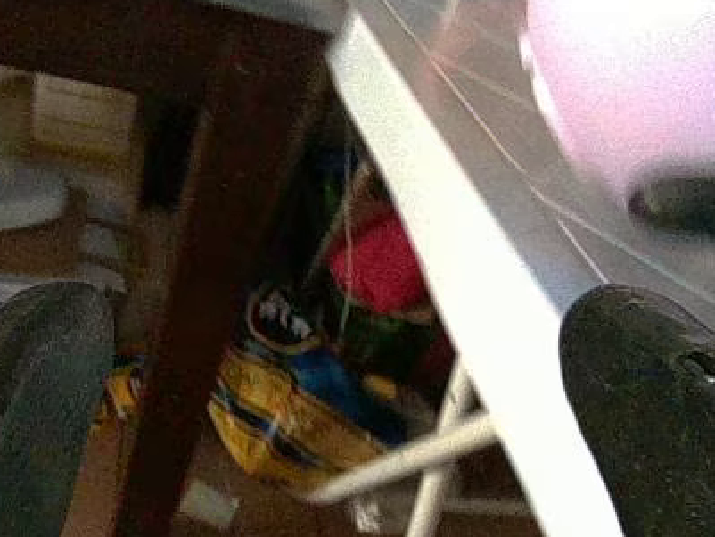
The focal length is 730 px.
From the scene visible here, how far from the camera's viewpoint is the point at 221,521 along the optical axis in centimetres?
87.4

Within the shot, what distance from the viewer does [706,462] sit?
7.2 centimetres

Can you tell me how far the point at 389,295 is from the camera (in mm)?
948

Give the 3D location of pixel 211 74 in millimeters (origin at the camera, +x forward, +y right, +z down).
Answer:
(446, -91, -120)

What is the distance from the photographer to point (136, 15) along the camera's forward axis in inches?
16.19

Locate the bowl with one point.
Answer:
(682, 16)

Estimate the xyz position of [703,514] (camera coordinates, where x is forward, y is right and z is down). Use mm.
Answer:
(72, 33, 24)

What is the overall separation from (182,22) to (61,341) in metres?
0.38

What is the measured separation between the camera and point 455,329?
0.25 m

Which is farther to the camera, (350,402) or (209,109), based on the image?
(350,402)

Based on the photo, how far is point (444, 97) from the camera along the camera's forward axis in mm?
341

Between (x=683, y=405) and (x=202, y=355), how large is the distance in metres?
0.55

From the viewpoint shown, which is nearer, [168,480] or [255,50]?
[255,50]

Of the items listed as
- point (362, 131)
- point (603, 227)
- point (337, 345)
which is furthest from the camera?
point (337, 345)

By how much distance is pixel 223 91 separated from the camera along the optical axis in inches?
17.79

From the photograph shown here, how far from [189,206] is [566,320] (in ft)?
1.41

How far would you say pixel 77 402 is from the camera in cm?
8.5

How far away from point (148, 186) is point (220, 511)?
0.43m
